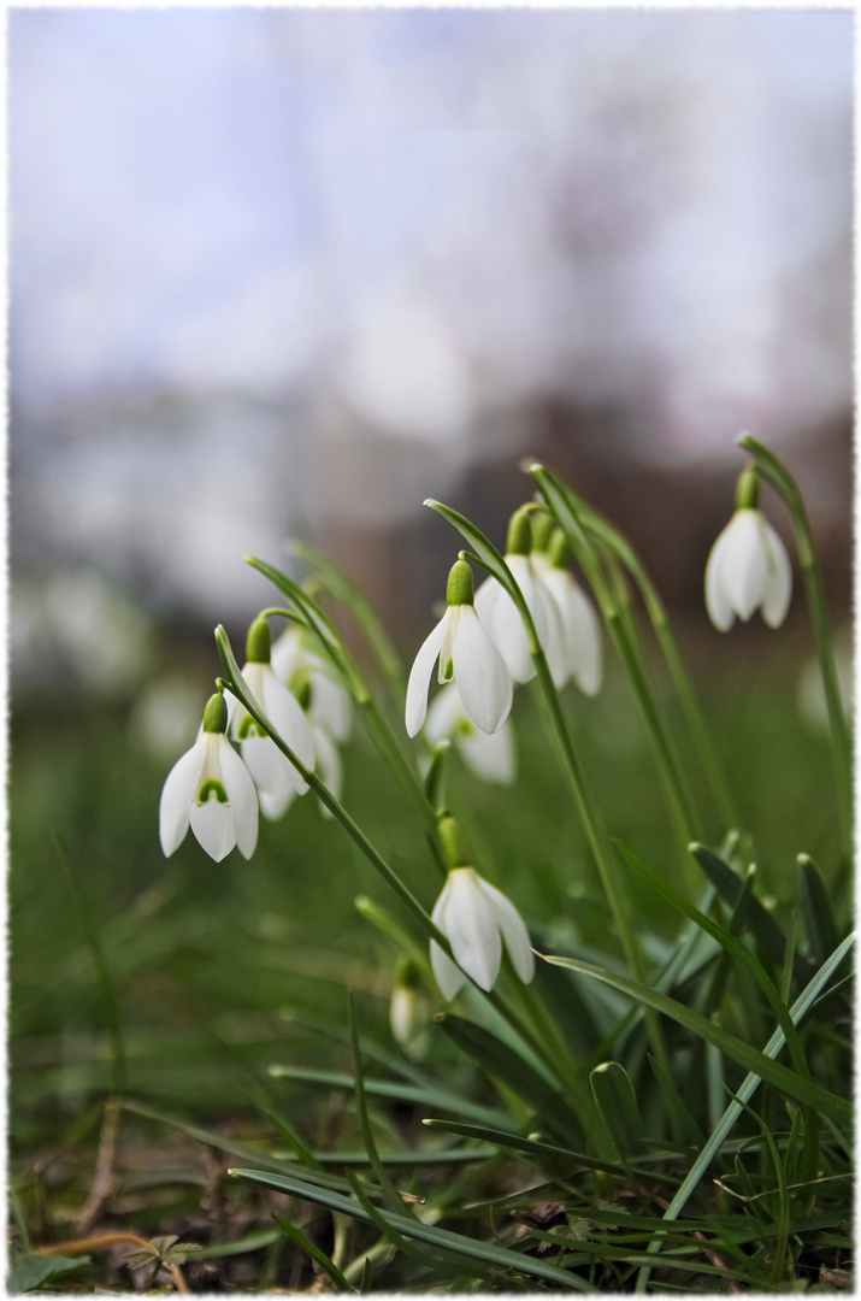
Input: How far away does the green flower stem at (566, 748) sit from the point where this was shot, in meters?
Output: 0.192
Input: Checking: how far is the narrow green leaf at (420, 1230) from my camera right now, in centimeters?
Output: 17.9
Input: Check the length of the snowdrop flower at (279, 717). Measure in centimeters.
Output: 3.0
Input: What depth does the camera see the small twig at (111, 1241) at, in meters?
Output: 0.212
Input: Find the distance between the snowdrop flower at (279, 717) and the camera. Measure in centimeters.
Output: 18.6
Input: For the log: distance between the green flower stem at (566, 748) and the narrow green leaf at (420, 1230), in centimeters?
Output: 7.2
